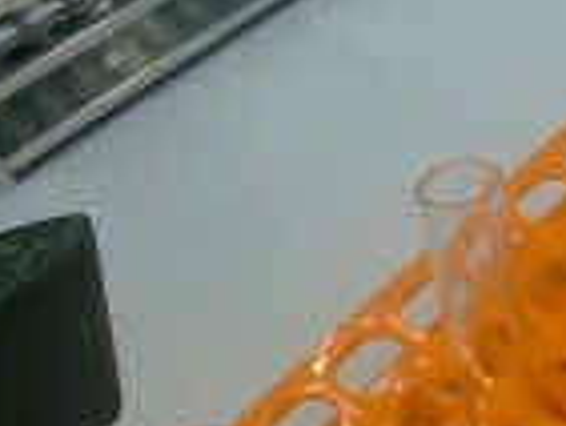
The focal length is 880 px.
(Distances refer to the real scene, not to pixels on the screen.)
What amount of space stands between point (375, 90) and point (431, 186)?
0.24 meters

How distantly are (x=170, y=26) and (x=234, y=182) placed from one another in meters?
0.10

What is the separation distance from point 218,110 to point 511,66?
0.434ft

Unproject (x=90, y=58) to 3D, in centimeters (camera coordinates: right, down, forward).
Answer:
(-8.1, -6.8, 41.5)

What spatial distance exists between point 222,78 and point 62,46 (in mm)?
69

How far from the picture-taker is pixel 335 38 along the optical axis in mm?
421

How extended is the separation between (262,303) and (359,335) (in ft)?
0.31

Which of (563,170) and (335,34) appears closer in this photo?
(563,170)

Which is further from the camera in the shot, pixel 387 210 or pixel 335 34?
pixel 335 34

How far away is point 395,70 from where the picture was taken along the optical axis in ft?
1.27

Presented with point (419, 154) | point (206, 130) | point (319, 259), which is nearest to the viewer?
point (319, 259)

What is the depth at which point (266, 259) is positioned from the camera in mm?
325

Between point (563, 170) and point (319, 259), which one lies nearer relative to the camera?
point (563, 170)

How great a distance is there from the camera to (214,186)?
368 millimetres

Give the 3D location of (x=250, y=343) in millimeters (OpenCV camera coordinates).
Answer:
(-9, 43, 297)

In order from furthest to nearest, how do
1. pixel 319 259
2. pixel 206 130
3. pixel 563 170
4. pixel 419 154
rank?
pixel 206 130 → pixel 419 154 → pixel 319 259 → pixel 563 170

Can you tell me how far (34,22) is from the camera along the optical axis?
1.322 feet

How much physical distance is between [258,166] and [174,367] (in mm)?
99

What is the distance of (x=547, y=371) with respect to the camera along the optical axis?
0.19 m

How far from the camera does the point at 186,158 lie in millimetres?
388

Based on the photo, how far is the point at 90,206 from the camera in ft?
1.26

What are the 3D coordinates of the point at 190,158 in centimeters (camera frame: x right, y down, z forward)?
(-3.6, -2.3, 38.7)

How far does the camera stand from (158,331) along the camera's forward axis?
1.039 feet
